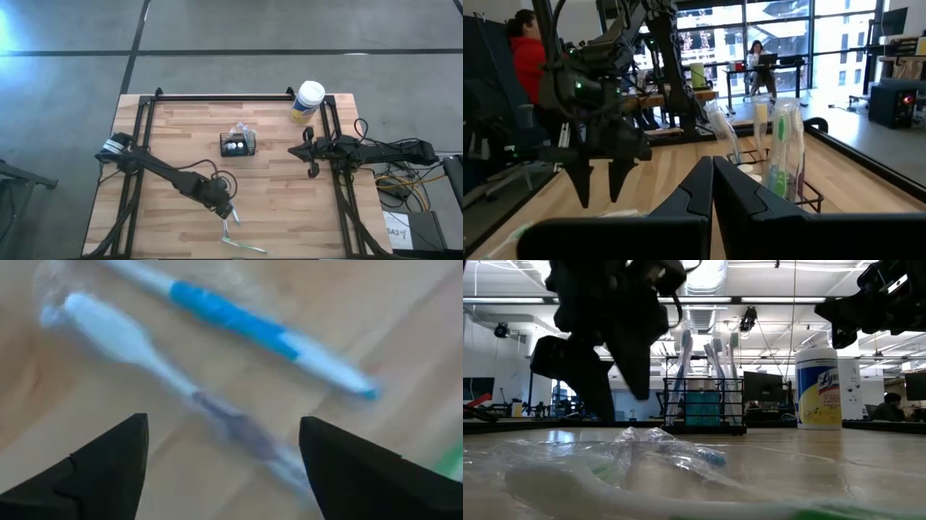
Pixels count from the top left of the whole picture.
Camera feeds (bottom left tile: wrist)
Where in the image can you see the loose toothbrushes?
(203, 295)

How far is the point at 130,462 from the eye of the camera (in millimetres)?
85

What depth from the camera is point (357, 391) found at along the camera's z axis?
18.4 centimetres

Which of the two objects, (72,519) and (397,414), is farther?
(397,414)

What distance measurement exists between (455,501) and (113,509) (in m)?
0.066

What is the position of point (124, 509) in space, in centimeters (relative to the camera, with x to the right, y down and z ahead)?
(-2.6, 2.9, 8.2)

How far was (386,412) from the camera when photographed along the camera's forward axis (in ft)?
0.658

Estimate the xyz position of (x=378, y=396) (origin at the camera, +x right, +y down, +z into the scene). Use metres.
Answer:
(0.080, 0.003, 0.194)

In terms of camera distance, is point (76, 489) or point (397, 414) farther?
point (397, 414)

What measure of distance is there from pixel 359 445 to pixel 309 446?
0.70 inches

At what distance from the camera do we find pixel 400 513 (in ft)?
0.223

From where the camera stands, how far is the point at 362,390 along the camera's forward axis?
186 mm

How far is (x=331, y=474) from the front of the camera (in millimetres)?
91

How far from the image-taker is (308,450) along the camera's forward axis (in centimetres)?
10.4

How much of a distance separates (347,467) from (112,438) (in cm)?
5.8

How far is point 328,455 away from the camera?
0.092m

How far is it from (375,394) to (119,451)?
15.5 centimetres
